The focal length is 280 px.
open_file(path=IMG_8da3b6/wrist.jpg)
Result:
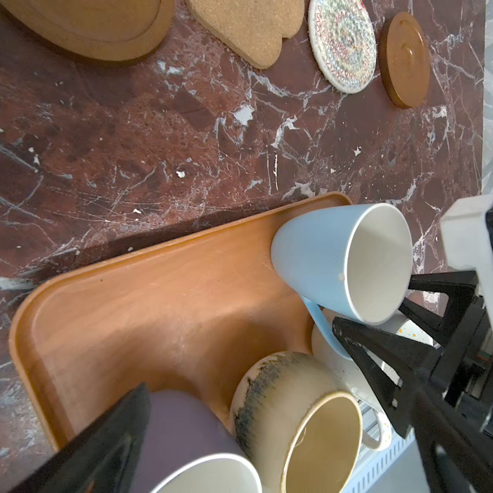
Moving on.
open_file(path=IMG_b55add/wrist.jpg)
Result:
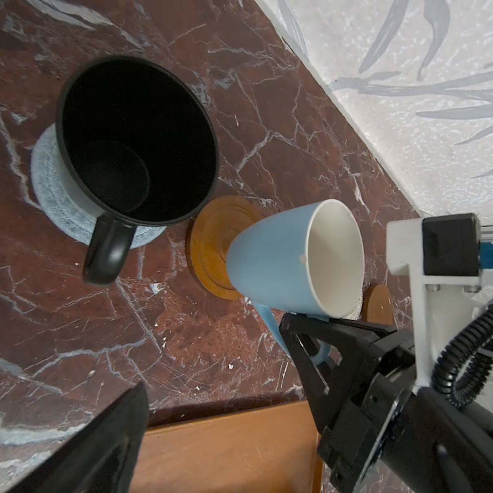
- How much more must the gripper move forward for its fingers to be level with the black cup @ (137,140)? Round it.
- 18cm
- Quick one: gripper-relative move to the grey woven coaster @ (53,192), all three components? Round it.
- 17cm left, 3cm up and 14cm forward
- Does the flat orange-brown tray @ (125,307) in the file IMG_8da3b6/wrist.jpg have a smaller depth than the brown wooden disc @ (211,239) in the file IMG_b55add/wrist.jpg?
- yes
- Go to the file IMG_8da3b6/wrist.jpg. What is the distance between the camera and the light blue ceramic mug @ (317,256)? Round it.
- 20cm
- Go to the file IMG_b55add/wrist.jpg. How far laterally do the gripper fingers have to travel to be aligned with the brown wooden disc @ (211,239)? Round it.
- 7cm left
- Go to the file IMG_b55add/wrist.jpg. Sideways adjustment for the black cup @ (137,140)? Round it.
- 11cm left
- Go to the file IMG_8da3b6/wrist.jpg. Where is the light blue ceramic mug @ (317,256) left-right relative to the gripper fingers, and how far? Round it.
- 3cm right
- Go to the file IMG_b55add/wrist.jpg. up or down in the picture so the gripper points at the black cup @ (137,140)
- up
